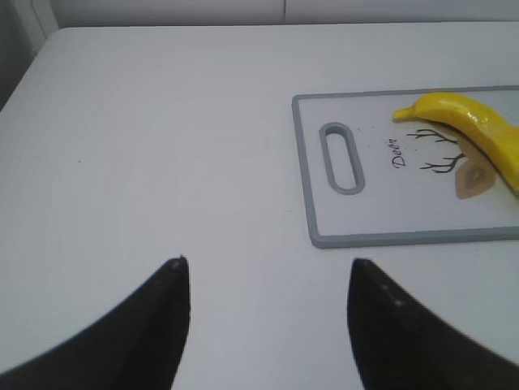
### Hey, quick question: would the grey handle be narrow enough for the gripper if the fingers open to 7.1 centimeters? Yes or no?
yes

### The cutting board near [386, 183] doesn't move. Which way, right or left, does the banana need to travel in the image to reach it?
left

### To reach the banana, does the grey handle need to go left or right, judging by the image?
right

